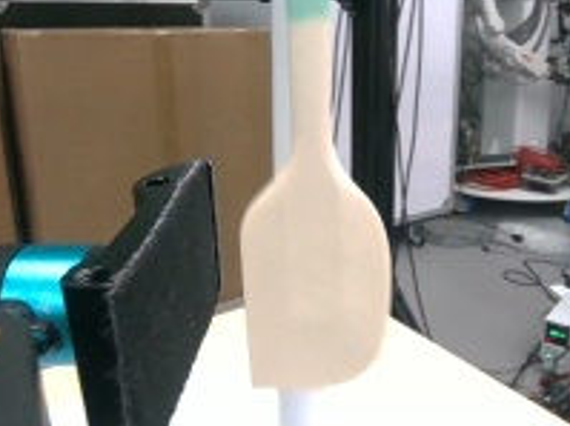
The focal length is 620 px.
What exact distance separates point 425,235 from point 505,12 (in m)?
1.12

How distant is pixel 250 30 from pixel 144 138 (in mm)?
492

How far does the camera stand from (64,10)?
194.0cm

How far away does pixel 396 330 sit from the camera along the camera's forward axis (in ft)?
2.06

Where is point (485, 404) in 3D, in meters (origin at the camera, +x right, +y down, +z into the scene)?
(0.165, 0.158, 0.503)

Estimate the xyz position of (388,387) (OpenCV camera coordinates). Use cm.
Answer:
(9.0, 14.9, 53.4)

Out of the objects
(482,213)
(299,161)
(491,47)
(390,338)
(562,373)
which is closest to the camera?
(299,161)

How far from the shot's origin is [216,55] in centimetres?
196.0

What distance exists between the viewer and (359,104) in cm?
134.4

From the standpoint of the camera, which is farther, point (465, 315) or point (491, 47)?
point (491, 47)

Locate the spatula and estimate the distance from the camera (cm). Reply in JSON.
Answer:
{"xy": [313, 264], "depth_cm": 16.8}

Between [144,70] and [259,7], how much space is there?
64.4cm

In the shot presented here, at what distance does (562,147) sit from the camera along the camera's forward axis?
306.7cm

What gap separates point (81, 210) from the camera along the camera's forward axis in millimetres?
1857

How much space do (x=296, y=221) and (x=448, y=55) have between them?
2.41 m

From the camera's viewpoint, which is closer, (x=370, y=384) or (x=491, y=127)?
(x=370, y=384)

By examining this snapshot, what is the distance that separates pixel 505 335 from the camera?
2.02 m

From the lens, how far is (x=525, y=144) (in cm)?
300.7
